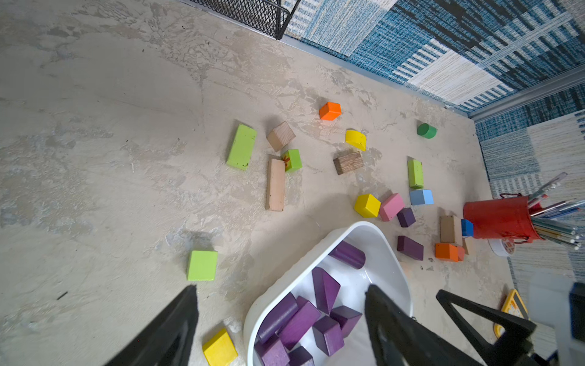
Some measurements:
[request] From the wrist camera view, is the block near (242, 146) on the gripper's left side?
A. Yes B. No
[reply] A
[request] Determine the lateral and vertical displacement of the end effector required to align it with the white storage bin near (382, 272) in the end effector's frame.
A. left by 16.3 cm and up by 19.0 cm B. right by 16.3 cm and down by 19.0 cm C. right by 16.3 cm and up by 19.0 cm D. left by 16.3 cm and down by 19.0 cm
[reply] B
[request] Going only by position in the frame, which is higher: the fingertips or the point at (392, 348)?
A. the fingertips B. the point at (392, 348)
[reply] A
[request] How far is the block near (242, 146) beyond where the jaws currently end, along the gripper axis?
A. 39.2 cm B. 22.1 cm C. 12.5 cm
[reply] B
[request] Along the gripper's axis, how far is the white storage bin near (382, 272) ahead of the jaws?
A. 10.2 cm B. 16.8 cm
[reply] B
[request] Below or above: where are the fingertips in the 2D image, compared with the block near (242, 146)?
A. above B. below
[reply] B
